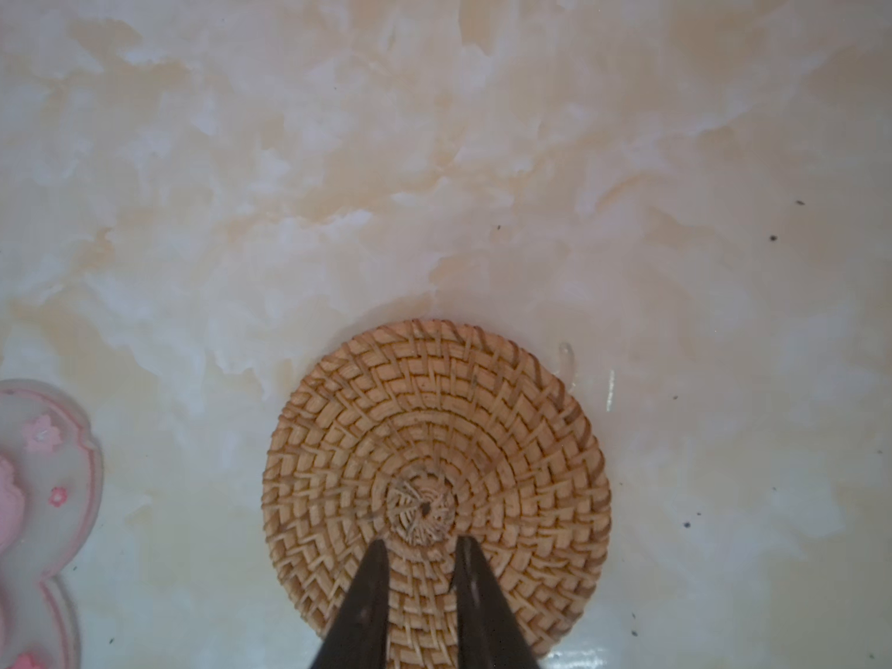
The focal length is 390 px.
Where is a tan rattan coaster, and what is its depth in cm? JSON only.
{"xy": [432, 440], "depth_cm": 12.4}
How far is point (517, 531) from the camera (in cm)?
12.0
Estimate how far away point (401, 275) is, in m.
0.130
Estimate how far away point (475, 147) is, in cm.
12.8
